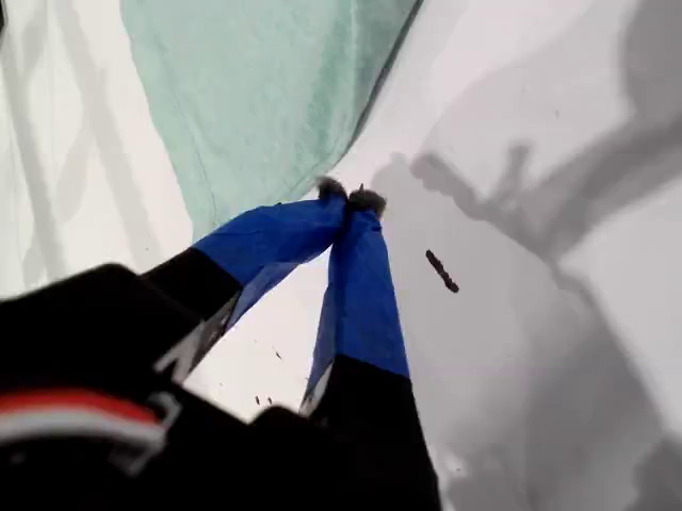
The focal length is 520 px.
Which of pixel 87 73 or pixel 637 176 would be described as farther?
pixel 87 73

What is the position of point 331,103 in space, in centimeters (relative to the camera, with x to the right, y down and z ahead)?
(-0.2, -6.3, 21.8)

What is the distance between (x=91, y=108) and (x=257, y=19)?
0.189 metres

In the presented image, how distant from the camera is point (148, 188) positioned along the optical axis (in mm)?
330

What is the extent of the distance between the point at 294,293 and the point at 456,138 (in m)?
0.109

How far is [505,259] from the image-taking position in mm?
177

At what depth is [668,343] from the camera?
0.148 metres

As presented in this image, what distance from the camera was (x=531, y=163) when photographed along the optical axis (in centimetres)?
16.8

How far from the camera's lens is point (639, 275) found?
15.1cm

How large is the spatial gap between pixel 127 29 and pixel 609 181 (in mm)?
295

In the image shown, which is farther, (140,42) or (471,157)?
(140,42)

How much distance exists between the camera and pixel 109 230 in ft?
1.224

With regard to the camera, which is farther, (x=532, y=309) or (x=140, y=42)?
(x=140, y=42)

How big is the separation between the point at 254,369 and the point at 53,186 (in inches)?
10.60

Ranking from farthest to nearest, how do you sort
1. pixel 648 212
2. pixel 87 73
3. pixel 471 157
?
1. pixel 87 73
2. pixel 471 157
3. pixel 648 212

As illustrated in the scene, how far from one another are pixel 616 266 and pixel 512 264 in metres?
0.031

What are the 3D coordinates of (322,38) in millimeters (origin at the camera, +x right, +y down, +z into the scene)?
(-6, -90, 217)

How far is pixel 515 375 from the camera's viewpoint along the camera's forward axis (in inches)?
7.06

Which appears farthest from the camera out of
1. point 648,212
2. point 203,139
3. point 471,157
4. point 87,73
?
point 87,73

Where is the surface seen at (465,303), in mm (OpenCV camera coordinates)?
(46, 18, 189)

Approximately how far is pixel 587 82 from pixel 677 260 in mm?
57

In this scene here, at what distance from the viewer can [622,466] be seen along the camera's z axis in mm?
159

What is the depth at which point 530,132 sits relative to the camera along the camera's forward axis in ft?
0.550
